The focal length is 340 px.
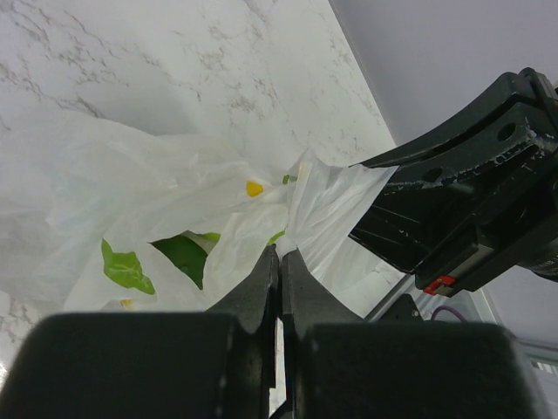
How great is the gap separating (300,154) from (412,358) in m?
0.494

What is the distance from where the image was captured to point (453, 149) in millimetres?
153

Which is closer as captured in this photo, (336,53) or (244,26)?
(244,26)

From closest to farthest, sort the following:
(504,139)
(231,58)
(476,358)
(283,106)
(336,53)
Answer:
(476,358)
(504,139)
(231,58)
(283,106)
(336,53)

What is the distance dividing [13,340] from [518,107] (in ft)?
1.387

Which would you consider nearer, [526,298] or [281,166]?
[281,166]

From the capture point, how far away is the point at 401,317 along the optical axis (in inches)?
22.42

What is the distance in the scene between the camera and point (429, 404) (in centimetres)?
2.9

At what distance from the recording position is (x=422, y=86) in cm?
60.6

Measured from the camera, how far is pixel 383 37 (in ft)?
2.015

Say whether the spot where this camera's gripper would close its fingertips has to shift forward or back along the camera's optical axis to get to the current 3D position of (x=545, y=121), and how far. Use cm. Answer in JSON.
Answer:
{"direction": "back", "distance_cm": 2.3}

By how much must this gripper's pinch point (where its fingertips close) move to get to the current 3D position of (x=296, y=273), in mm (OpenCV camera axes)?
(6, 2, -37)

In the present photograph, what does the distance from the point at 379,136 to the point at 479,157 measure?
1.631 ft

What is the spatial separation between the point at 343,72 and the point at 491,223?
495mm

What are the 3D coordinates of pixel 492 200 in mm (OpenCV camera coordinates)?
(88, -4, 142)

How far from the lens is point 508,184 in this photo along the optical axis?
13.5 centimetres

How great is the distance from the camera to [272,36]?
51.7cm

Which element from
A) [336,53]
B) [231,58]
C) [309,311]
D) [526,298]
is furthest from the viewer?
[526,298]

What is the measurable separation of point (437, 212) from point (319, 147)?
0.377 meters

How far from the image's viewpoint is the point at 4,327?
314mm

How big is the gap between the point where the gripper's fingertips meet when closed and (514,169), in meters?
0.099

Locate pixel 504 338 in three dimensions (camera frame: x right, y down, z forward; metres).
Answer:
(0.022, 0.012, 0.033)

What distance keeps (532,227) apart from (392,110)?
1.812 feet

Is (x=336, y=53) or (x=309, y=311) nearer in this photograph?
(x=309, y=311)

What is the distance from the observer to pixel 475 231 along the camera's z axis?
0.154 m

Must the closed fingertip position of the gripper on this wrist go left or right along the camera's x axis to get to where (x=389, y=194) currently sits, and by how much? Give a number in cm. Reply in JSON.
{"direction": "right", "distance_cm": 5.4}

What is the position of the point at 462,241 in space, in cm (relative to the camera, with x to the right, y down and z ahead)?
(8.4, 1.4, 16.0)
